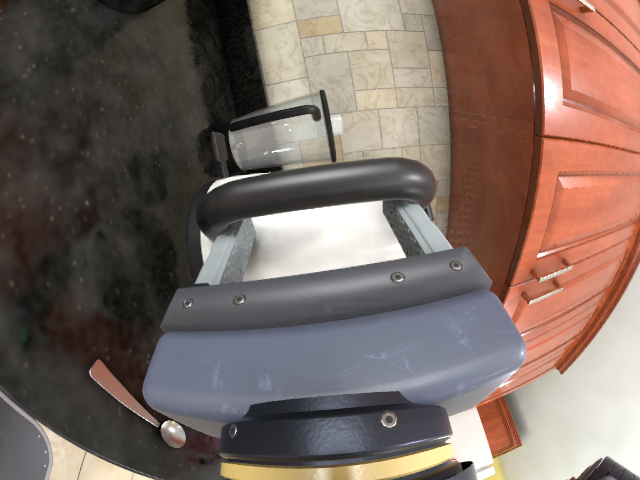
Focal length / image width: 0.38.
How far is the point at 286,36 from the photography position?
41.8 centimetres

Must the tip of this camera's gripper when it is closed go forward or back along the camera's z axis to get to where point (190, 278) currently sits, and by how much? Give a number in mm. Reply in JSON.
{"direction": "forward", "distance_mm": 113}

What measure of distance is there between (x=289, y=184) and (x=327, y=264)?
0.275ft

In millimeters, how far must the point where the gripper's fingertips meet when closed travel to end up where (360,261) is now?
55

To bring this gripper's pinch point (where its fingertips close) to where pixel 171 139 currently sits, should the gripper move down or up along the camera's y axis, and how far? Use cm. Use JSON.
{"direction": "up", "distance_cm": 11.1}

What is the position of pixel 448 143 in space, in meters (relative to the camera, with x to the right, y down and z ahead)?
(0.343, -0.257, 0.547)

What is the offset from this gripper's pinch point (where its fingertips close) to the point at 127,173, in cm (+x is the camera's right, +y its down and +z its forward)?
(-18.8, -4.5, 1.7)

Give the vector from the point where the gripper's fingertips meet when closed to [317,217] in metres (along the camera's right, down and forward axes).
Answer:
(0.000, 0.004, 0.017)

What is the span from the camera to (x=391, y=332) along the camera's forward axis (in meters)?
0.055

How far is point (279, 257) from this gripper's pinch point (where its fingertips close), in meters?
0.046

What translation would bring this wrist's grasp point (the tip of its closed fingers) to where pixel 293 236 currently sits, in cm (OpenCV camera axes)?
(-1.7, 1.8, 1.4)

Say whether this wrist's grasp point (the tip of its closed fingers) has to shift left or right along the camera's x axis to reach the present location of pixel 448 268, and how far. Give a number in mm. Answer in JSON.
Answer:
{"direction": "right", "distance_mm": 44}

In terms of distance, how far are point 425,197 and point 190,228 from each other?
0.173 metres

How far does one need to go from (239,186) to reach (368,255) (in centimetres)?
11.1

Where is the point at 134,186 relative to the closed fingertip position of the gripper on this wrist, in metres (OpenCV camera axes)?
(-0.186, -0.034, 0.028)

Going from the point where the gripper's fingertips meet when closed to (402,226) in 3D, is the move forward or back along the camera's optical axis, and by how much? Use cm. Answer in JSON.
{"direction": "back", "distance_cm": 3.9}

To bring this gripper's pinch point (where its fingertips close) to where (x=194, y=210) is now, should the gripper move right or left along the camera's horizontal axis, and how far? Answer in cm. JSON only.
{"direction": "left", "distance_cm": 10.3}

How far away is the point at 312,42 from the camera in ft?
1.403

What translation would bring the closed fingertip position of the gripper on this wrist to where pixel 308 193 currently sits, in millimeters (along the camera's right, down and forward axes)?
(-3, -2, -47)

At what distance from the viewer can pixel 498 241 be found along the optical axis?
41.4 centimetres
